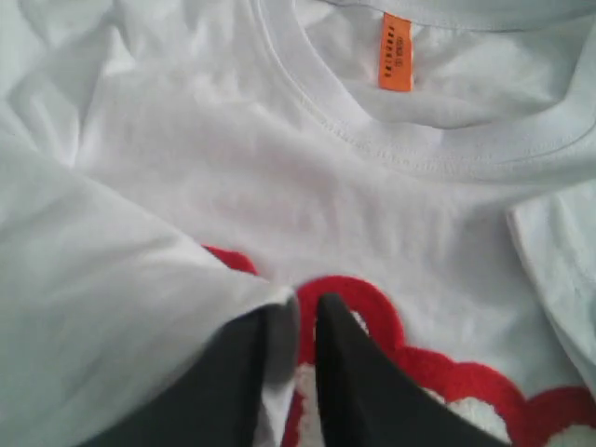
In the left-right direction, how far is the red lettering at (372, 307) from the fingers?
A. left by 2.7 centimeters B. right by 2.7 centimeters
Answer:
B
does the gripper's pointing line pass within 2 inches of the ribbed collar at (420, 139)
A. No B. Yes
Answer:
A
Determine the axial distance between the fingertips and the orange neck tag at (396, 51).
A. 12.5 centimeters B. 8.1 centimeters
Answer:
A
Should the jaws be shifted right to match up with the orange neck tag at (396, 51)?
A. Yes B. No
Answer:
A
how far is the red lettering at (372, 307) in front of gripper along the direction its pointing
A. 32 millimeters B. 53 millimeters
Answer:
A
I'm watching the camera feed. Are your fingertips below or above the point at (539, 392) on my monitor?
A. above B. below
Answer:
A
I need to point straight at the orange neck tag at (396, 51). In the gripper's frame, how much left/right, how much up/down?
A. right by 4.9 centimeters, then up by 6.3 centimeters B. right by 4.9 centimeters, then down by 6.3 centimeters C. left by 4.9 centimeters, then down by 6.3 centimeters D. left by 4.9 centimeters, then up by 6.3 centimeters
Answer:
A
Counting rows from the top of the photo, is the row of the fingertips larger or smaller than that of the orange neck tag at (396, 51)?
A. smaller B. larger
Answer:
B
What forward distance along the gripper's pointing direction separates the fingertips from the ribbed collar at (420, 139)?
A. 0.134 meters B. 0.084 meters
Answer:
B
